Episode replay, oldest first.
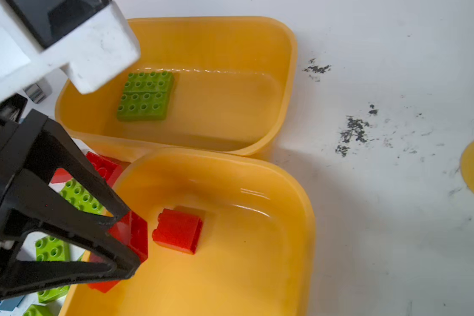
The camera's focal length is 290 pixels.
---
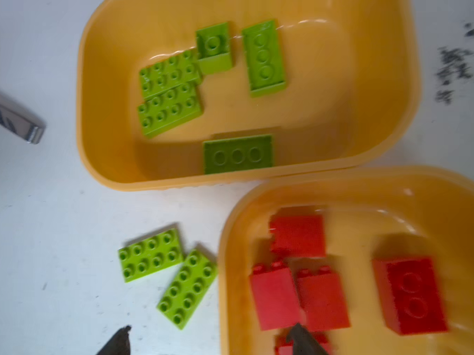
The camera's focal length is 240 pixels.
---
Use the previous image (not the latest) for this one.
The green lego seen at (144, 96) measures 6.4cm across.
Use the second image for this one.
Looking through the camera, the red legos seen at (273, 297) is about 17.8cm away.
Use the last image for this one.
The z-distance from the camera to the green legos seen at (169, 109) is 23.6cm.
